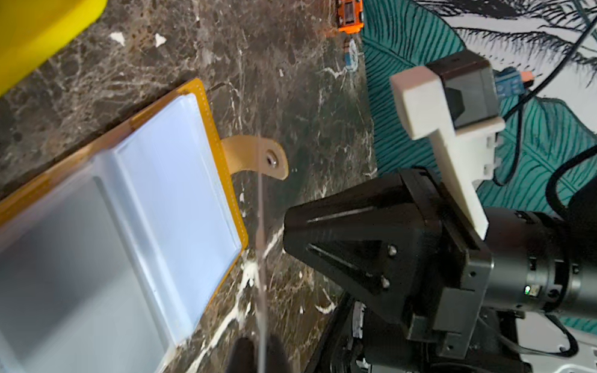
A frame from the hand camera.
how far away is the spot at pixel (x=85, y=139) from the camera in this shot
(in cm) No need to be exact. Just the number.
15
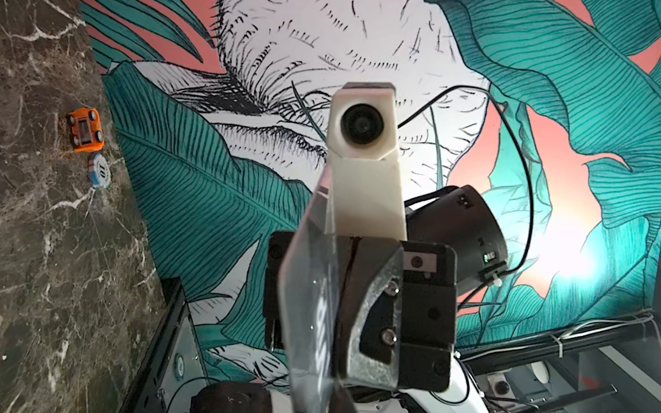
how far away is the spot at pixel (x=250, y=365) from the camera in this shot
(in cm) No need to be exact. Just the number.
76
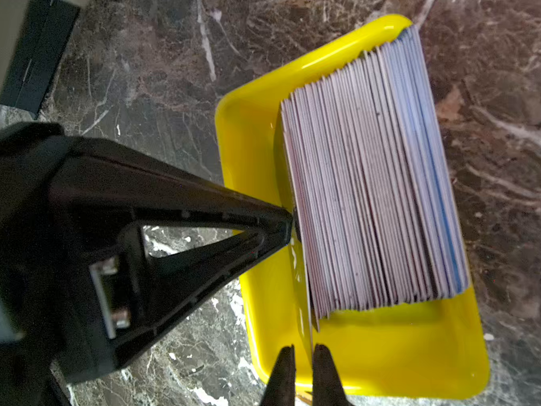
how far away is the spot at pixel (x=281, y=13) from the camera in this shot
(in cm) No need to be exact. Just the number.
17
